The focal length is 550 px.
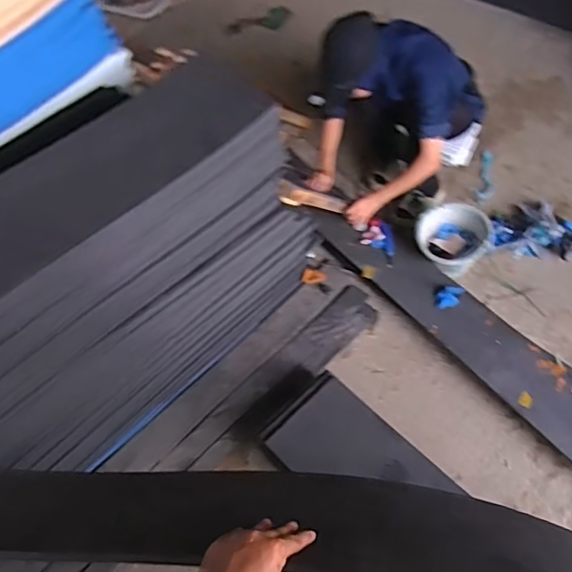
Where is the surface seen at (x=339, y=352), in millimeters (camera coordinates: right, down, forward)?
(174, 213, 1727)

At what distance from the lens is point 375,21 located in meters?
1.496

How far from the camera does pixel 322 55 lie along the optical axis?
62.44 inches

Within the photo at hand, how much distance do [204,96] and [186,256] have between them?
42.8 centimetres

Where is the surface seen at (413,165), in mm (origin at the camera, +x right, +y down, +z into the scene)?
(406, -370, 1742)

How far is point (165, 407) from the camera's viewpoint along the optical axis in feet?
5.599

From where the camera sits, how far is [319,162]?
1.955 meters

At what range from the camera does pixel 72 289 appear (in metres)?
1.266

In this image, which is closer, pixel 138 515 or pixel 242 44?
pixel 138 515

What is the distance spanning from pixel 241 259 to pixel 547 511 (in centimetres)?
109.8

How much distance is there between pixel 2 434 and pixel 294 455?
0.682 metres

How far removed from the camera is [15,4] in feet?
4.655

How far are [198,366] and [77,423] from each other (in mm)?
378

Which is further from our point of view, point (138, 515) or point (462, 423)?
point (462, 423)

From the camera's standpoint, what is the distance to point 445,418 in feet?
5.056

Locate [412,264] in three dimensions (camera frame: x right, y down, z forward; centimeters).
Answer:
(42.4, -6.7, 180.2)

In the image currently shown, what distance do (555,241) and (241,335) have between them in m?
1.075

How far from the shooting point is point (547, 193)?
6.330ft

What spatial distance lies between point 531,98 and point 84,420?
6.310 feet

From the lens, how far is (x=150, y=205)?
1.276 metres

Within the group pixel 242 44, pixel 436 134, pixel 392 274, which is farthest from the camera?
pixel 242 44

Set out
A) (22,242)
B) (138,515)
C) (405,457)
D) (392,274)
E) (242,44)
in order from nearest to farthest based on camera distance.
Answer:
(138,515) < (22,242) < (405,457) < (392,274) < (242,44)

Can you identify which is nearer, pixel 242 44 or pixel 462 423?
pixel 462 423
